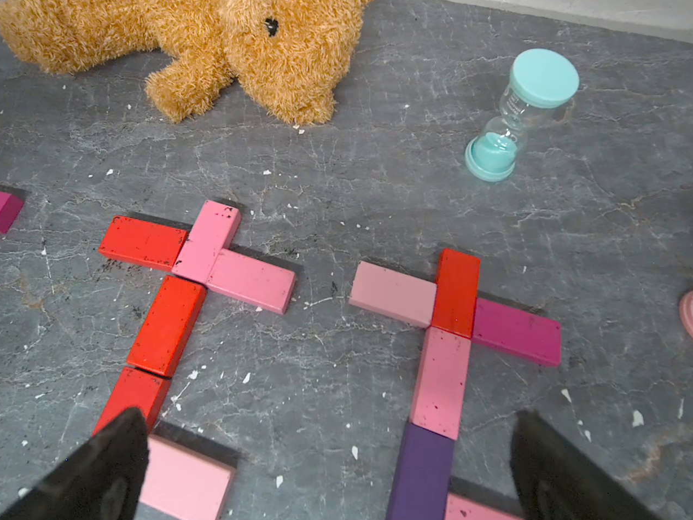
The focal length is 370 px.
[request] vertical gripper-frame offset to the purple block located at x=409, y=491?
[reply] 14.6 cm down
[request] For the tool to point directly at the teddy bear, does it move up or down in the camera picture?
[reply] up
[request] How far does the pink foot block located at x=388, y=292 sit from the gripper fingertips?
[reply] ~17.8 cm
[request] Tell me the sideways distance I'd have to cover to line up with the pink stem block located at x=242, y=278.
[reply] 7.0 cm to the left
[request] Should the end effector go left or right so it's aligned with the teddy bear?
[reply] left
[request] Along the approach direction, how far is the purple block located at x=409, y=491 past the fingertips?
[reply] ~6.6 cm
